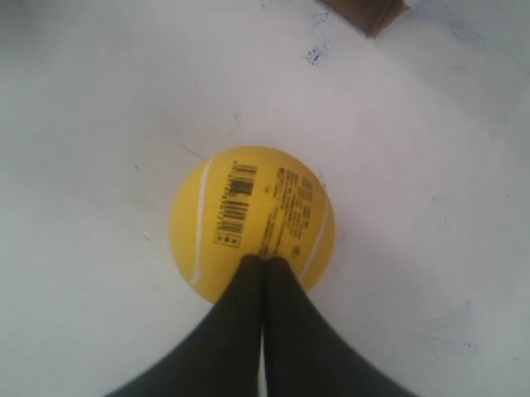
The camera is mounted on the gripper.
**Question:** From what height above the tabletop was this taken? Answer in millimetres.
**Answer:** ~167 millimeters

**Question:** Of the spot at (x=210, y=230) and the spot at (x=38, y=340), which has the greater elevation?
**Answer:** the spot at (x=210, y=230)

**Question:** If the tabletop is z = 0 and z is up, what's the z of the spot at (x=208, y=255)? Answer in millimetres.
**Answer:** ~39 millimeters

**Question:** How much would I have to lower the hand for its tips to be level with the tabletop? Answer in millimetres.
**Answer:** ~50 millimeters

